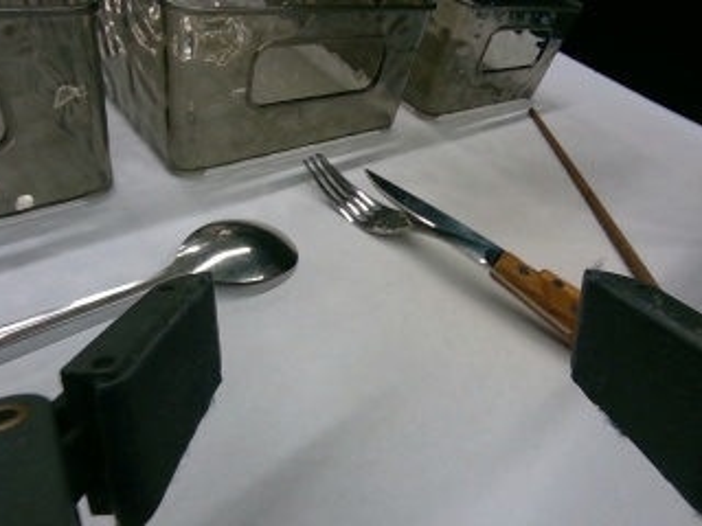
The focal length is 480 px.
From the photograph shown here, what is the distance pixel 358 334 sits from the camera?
0.602ft

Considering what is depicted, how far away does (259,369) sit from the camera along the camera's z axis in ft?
0.53

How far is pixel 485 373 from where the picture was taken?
0.18m

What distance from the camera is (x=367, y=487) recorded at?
0.467 feet

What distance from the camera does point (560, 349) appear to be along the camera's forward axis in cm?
20.3

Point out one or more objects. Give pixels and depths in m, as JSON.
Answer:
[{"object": "wooden-handled knife", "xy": [466, 235], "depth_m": 0.225}, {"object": "steel spoon", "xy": [224, 253], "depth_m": 0.195}]

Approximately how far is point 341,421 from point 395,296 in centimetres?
6.4

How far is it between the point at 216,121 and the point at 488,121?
8.75 inches

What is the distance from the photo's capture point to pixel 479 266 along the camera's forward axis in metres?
0.23

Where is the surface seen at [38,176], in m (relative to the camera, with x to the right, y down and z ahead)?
(-0.117, -0.032, 0.179)

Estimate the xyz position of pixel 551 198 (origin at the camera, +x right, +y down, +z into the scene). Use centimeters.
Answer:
(12.6, -4.1, 29.7)

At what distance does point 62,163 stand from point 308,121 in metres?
0.12

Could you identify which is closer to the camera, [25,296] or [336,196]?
[25,296]

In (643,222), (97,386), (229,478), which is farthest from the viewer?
(643,222)

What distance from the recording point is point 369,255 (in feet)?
0.71

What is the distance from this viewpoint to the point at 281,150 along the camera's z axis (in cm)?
25.3

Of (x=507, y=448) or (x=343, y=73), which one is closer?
(x=507, y=448)

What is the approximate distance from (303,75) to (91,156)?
10.1 cm
